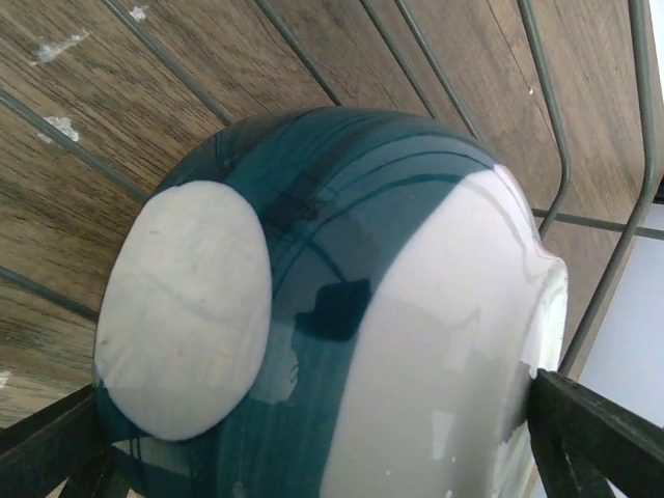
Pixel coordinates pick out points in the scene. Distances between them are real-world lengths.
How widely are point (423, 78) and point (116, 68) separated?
12.5 centimetres

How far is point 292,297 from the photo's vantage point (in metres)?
0.06

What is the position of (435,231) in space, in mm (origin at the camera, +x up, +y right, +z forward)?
(3, 18, 70)

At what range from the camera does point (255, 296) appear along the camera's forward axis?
0.202ft

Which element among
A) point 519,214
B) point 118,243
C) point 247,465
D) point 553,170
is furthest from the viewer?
point 553,170

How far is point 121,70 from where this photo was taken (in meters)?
0.10

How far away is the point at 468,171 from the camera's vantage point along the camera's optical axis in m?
0.08

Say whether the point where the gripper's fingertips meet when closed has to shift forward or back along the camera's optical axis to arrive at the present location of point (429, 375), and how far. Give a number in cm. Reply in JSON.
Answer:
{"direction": "back", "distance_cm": 2.9}

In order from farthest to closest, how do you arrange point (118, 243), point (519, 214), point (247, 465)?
point (118, 243) → point (519, 214) → point (247, 465)

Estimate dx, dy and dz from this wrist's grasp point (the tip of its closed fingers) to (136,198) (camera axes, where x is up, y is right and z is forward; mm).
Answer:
(49, -57, 19)

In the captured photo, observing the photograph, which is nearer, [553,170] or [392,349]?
[392,349]

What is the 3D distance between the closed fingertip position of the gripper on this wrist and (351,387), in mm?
37

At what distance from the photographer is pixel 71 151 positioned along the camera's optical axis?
0.335ft

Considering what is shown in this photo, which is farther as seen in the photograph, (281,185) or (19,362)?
(19,362)

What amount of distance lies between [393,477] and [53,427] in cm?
5.5

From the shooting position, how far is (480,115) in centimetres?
21.0

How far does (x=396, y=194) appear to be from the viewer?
0.227ft

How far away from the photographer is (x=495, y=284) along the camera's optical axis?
0.08 meters

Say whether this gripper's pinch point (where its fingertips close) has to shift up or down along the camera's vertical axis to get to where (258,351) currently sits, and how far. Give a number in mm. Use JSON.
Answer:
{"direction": "up", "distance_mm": 19}

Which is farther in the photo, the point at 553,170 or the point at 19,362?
the point at 553,170

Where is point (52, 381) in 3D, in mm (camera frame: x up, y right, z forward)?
(-37, -77, 110)

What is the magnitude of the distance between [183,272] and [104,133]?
64 mm

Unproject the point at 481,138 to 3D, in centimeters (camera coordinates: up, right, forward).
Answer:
(5.9, 8.1, 21.4)

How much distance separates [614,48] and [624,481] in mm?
341

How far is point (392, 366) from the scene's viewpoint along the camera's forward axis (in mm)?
64

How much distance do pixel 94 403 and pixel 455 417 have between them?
66 mm

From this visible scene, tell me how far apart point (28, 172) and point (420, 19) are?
0.15 metres
